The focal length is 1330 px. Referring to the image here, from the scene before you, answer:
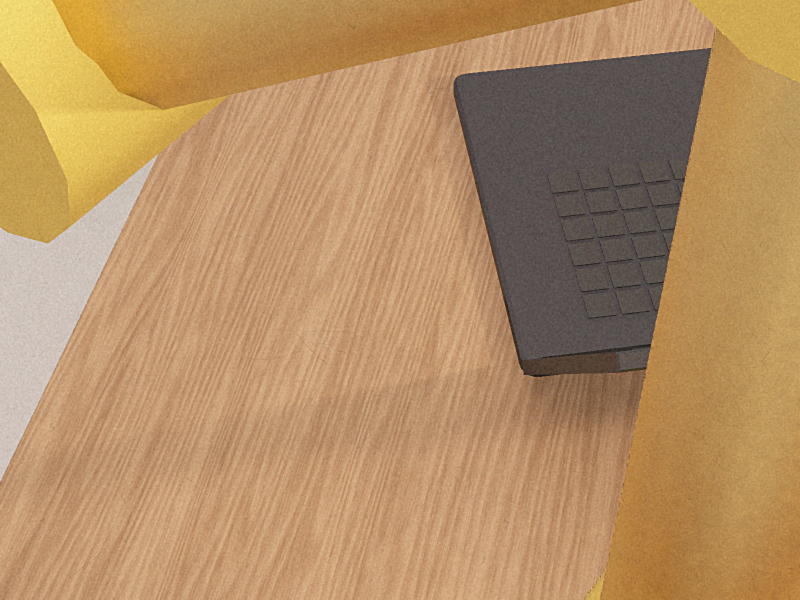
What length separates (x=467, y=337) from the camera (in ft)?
2.456

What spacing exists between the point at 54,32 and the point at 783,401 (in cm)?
19.9

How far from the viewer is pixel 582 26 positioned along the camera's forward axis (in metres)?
0.909

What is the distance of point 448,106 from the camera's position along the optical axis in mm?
862

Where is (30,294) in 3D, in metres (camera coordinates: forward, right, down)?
(1.567, -0.436, -0.006)

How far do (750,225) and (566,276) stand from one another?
505mm

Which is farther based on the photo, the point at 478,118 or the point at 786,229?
the point at 478,118

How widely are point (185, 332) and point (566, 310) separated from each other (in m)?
0.215

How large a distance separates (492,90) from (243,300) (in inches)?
8.66

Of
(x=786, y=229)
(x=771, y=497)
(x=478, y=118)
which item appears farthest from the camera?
(x=478, y=118)

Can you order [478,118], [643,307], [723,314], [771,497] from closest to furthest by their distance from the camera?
[723,314], [771,497], [643,307], [478,118]

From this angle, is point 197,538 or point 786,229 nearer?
point 786,229

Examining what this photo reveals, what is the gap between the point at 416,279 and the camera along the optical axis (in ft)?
2.540

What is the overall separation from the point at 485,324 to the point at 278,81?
0.438 metres

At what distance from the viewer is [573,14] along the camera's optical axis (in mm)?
260

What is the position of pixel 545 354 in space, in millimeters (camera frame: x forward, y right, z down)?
(726, 80, 30)

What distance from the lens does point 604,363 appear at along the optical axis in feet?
1.746

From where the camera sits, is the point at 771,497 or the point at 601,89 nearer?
the point at 771,497

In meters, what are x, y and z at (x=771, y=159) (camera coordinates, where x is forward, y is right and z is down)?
(0.241, 0.067, -0.025)

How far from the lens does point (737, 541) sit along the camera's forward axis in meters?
0.329

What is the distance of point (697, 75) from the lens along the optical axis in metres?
0.861

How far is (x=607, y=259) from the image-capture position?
76.6 centimetres

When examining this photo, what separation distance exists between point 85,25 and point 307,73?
6.0 centimetres
